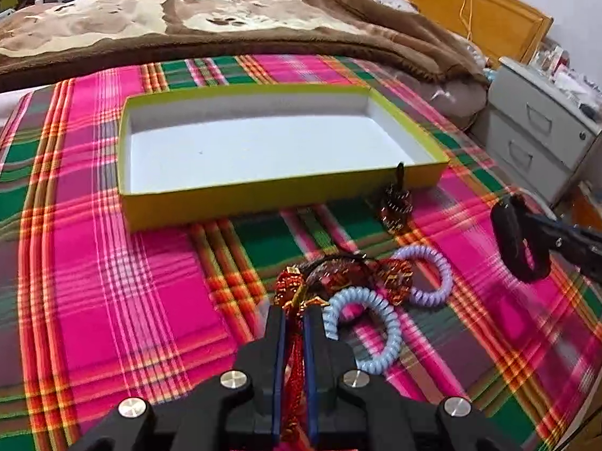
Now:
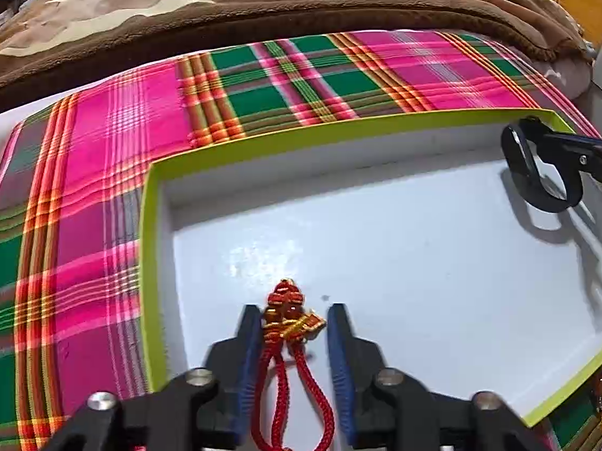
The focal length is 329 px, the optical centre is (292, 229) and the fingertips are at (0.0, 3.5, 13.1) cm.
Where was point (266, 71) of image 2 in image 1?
[192, 75]
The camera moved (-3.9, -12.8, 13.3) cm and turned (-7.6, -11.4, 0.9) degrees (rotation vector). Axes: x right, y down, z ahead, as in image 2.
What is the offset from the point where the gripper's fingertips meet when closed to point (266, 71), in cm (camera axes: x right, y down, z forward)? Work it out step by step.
Same point in image 1: (192, 75)
Lens distortion: too large to triangulate
Depth ≈ 24.5 cm
Right of the camera ≈ -2.1 cm
Down from the camera ≈ -12.9 cm
Offset = (right, down, depth) - fingertips = (-2.1, -12.9, 24.5) - (0.0, 3.5, 13.1) = (-2.1, -16.4, 11.4) cm
Would closing now pinch that exact spot? no
